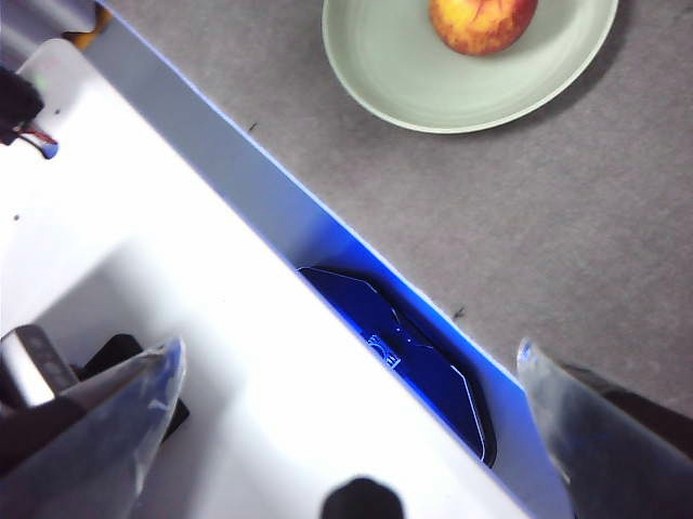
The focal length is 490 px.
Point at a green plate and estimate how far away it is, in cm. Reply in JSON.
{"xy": [388, 56], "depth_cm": 37.0}
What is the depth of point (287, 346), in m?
0.35
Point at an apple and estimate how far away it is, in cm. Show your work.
Position in the image: (478, 27)
Endpoints: (434, 27), (526, 27)
Apparent size = 526 - 434 = 92 px
Real size ≈ 5.9 cm
Depth = focal length * real size / apparent size = 490 * 5.9 / 92 = 31.4 cm
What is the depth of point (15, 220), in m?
0.45
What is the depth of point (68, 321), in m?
0.41
